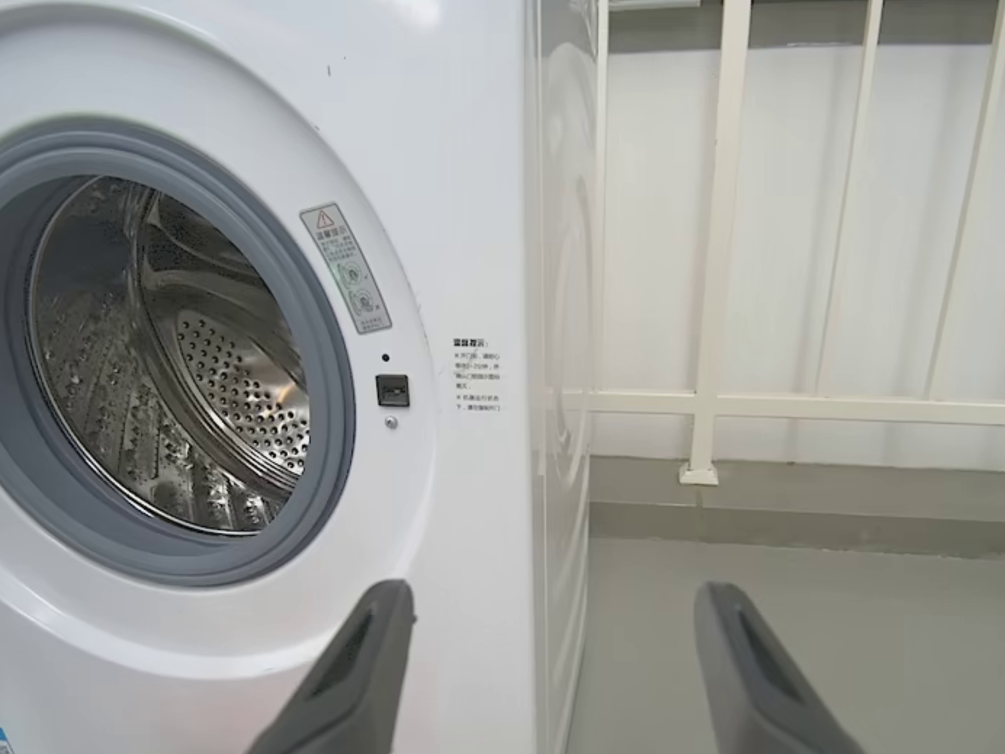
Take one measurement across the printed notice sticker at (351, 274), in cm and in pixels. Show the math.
Real size ≈ 8.1 cm
Opposite edges: (318, 206), (378, 329)
Apparent size = √((378 − 318)² + (329 − 206)²) = 137 px
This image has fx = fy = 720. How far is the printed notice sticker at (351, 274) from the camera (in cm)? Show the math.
Depth = focal length × real size ÷ apparent size = 720 × 8.1 ÷ 137 = 42.6 cm
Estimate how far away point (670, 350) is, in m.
1.274
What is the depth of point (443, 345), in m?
0.437
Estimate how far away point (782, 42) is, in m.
1.092
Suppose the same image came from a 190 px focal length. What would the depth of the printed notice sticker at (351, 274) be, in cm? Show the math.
Depth = focal length × real size ÷ apparent size = 190 × 8.1 ÷ 137 = 11.2 cm
